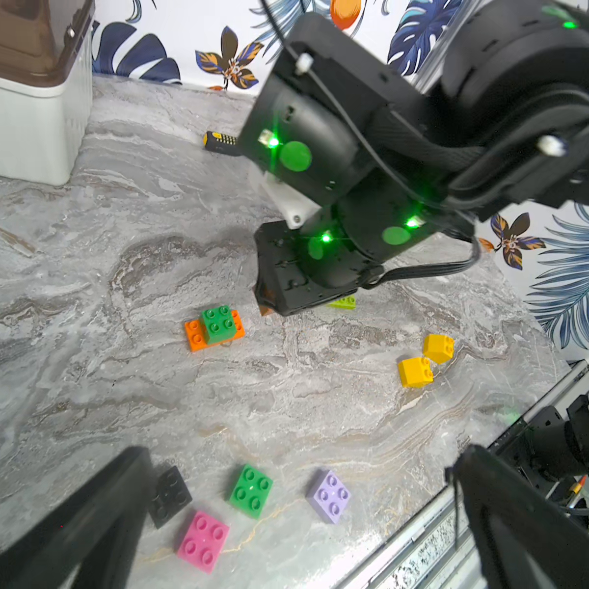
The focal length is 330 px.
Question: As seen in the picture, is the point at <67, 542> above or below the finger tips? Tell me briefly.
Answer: The point at <67, 542> appears below the finger tips in the picture.

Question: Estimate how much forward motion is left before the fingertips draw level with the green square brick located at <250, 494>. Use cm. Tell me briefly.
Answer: Looks like 12.6 cm.

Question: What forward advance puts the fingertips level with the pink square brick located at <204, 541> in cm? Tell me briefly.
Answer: Something like 9.1 cm.

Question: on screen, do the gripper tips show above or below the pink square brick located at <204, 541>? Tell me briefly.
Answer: The gripper tips appear above the pink square brick located at <204, 541> in the photo.

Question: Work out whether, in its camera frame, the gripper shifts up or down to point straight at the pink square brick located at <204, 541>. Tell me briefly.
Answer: Camera frame says down.

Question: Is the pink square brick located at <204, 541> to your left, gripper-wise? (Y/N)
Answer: Y

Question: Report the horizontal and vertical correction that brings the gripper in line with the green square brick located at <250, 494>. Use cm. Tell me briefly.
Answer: Go 5.2 cm left and 21.7 cm down.

